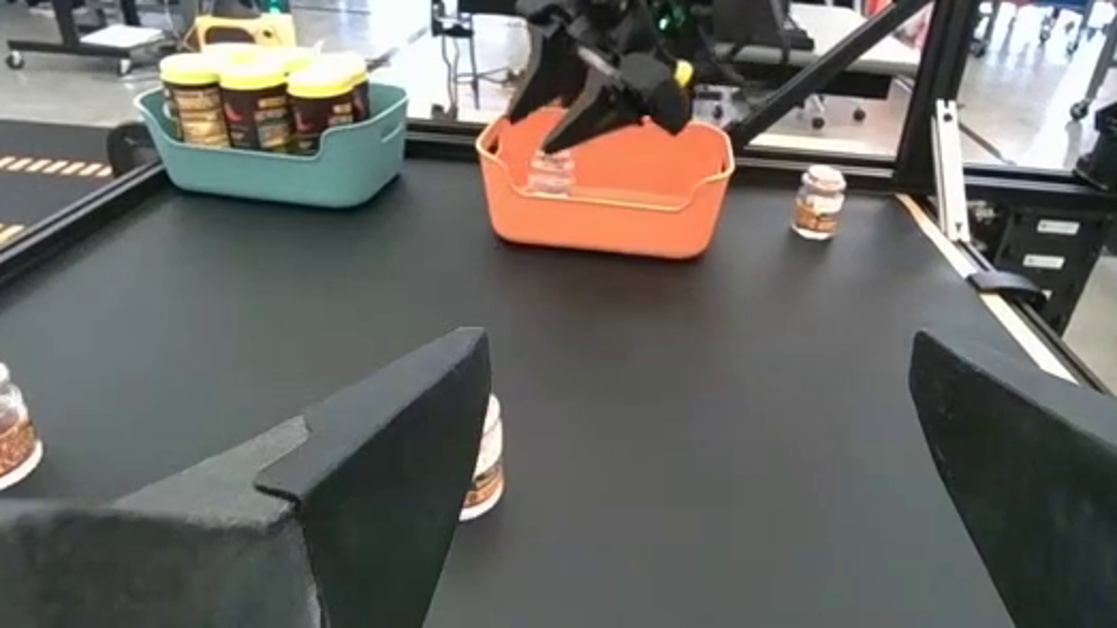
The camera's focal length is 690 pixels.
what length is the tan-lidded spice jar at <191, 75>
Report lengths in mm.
Best guess, 74 millimetres.
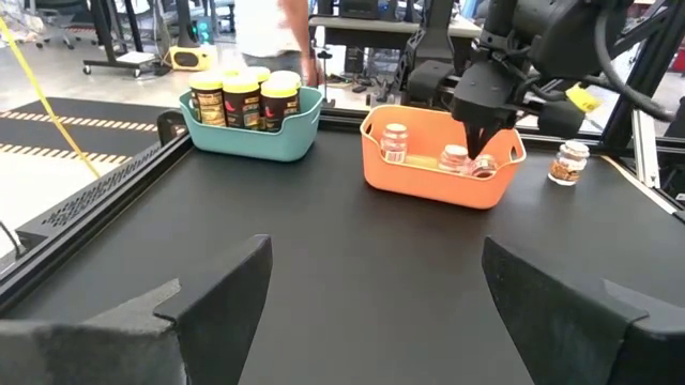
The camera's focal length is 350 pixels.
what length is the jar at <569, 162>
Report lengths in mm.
Best guess, 67 millimetres.
